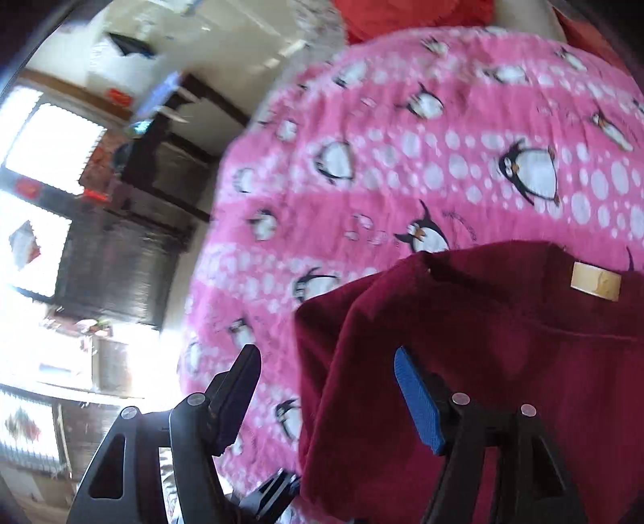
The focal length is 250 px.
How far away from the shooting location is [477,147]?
142 millimetres

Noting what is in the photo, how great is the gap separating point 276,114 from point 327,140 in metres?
0.226

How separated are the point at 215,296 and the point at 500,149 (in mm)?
356

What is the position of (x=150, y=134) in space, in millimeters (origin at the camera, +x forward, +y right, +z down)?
(935, -960, -835)

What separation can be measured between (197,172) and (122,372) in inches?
89.86

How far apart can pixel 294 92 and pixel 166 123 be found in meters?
1.184

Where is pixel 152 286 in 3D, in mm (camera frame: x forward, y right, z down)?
(2047, -1704, 10)

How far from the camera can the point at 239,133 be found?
5.219ft

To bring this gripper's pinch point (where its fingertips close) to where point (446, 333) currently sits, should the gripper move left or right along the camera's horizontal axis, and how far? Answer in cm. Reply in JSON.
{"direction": "right", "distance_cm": 7.9}

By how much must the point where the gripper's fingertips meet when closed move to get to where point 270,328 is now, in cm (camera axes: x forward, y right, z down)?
(12.9, -5.8, 0.9)

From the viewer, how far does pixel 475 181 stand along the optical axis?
0.505 feet

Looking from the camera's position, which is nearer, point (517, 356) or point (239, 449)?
point (517, 356)

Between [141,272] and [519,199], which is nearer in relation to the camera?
[519,199]

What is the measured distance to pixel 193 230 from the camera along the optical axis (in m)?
1.978

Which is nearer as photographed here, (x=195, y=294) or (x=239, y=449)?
(x=239, y=449)

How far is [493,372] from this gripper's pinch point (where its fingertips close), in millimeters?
113

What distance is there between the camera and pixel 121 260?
1736mm

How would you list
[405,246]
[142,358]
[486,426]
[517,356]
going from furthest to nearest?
[142,358]
[405,246]
[517,356]
[486,426]

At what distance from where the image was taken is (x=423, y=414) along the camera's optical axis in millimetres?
76

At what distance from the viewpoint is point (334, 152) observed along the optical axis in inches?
9.21

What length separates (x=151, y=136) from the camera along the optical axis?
0.943 m

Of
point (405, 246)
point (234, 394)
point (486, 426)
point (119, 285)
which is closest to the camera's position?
point (486, 426)

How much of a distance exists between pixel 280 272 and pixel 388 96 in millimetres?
223

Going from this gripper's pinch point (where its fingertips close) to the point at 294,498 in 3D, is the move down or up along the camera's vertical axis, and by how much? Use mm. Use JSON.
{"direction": "down", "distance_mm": 169}

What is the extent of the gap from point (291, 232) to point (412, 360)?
203 mm

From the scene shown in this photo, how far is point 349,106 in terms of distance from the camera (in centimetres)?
22.1

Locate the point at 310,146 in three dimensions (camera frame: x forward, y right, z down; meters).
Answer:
(0.254, -0.015, -0.160)
